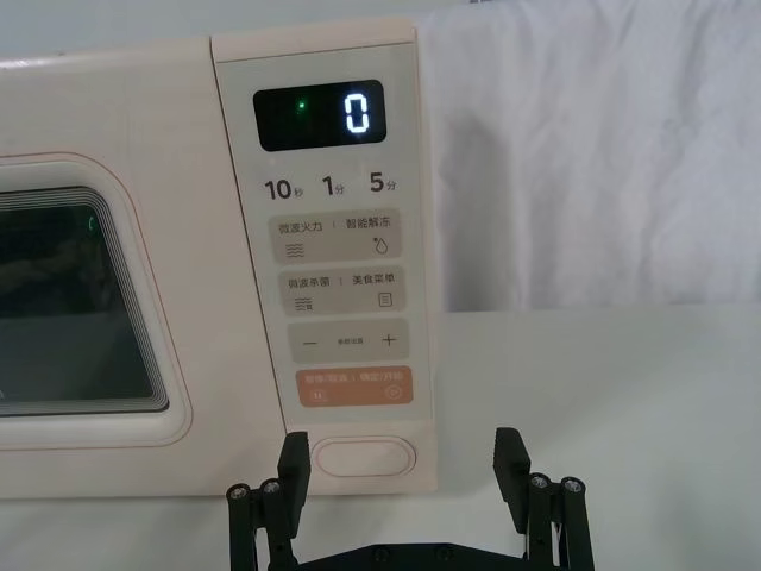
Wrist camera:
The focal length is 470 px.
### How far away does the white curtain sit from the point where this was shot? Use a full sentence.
The camera depth at the white curtain is 50.0 centimetres.

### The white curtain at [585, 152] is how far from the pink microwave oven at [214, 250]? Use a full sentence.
The white curtain at [585, 152] lies at a distance from the pink microwave oven at [214, 250] of about 43.2 centimetres.

